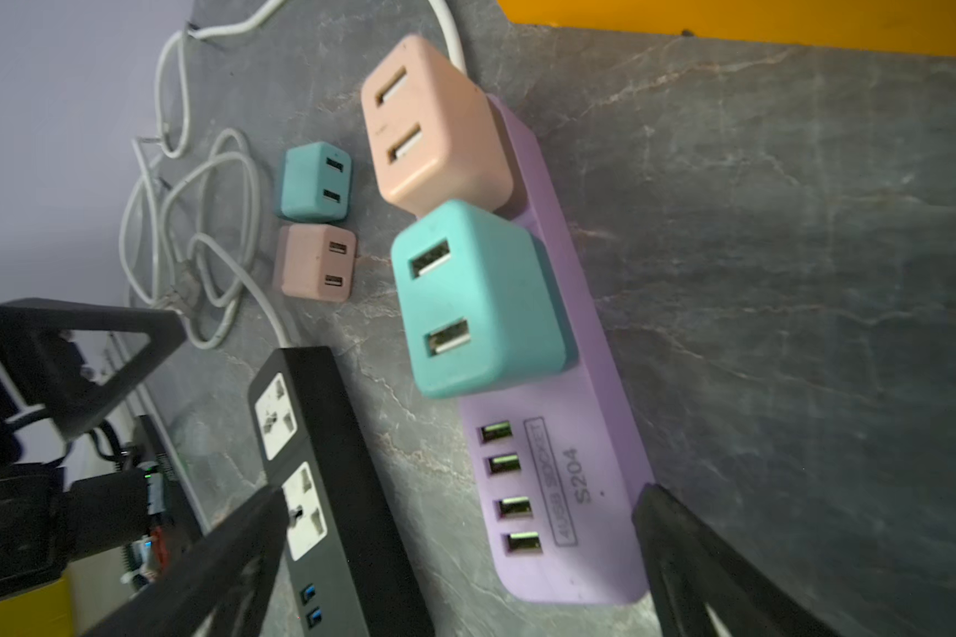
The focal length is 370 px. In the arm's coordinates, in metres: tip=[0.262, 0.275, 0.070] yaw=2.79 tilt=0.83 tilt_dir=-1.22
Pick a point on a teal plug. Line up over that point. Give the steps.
Teal plug: at (475, 296)
Going straight down, the gripper lands at: (510, 473)
Gap right in the picture ~ 0.014 m (measured in the arm's xy plane; from this camera angle, the point appears left of the landing spot)
Gap up in the picture ~ 0.049 m
Picture right, in the arm's axes = (cos(yaw), sin(yaw)) = (cos(2.79), sin(2.79)) = (-0.939, 0.344)
Picture up, in the arm's axes = (-sin(yaw), cos(yaw)) = (-0.344, -0.939)
Move = gap right * picture right + gap up * picture up = 0.014 * (-0.939, 0.344) + 0.049 * (-0.344, -0.939) = (-0.030, -0.041) m
New position = tip + move = (0.262, 0.275) + (-0.030, -0.041) = (0.232, 0.234) m
Distance to move = sqrt((-0.030)**2 + (-0.041)**2) = 0.051 m
Lined up before the move (within 0.02 m)? 0.051 >= 0.02, so no
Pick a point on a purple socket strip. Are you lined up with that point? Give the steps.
Purple socket strip: at (584, 491)
Going straight down, the gripper lands at: (510, 473)
Gap right in the picture ~ 0.023 m
Gap up in the picture ~ 0.000 m
Picture right, in the arm's axes = (cos(yaw), sin(yaw)) = (cos(2.79), sin(2.79)) = (-0.939, 0.344)
Picture up, in the arm's axes = (-sin(yaw), cos(yaw)) = (-0.344, -0.939)
Move = gap right * picture right + gap up * picture up = 0.023 * (-0.939, 0.344) + 0.000 * (-0.344, -0.939) = (-0.022, 0.008) m
New position = tip + move = (0.262, 0.275) + (-0.022, 0.008) = (0.240, 0.283) m
Distance to move = sqrt((-0.022)**2 + 0.008**2) = 0.023 m
Lined up (within 0.02 m)? 0.023 >= 0.02, so no
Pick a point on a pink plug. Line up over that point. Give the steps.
Pink plug: at (428, 125)
Going straight down, the gripper lands at: (510, 473)
Gap right in the picture ~ 0.000 m
Gap up in the picture ~ 0.092 m
Picture right, in the arm's axes = (cos(yaw), sin(yaw)) = (cos(2.79), sin(2.79)) = (-0.939, 0.344)
Picture up, in the arm's axes = (-sin(yaw), cos(yaw)) = (-0.344, -0.939)
Move = gap right * picture right + gap up * picture up = 0.000 * (-0.939, 0.344) + 0.092 * (-0.344, -0.939) = (-0.032, -0.086) m
New position = tip + move = (0.262, 0.275) + (-0.032, -0.086) = (0.230, 0.189) m
Distance to move = sqrt((-0.032)**2 + (-0.086)**2) = 0.092 m
Lined up before the move (within 0.02 m)? 0.092 >= 0.02, so no
